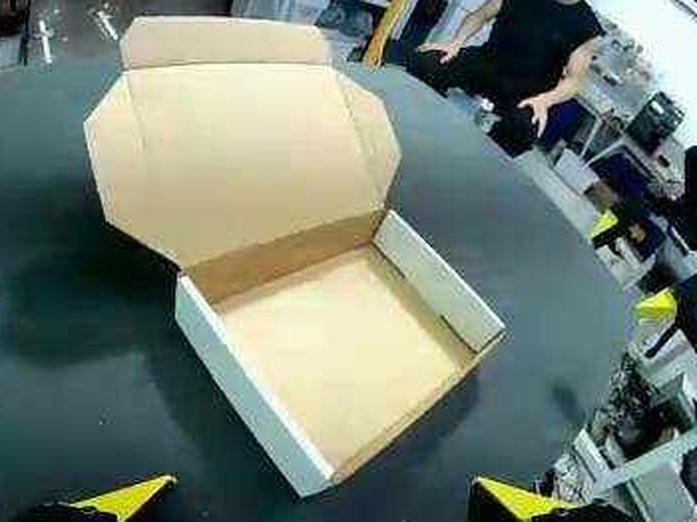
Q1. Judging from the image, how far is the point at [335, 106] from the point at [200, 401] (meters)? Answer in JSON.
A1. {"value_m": 0.249}

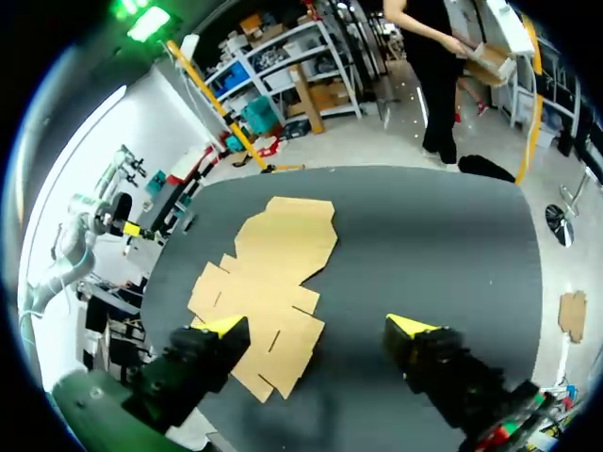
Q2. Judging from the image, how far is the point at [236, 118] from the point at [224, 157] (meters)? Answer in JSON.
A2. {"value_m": 0.801}

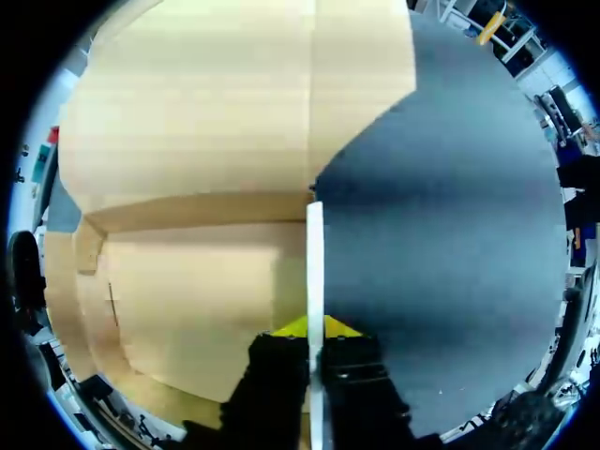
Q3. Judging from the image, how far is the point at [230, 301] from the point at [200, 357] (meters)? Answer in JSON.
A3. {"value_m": 0.058}

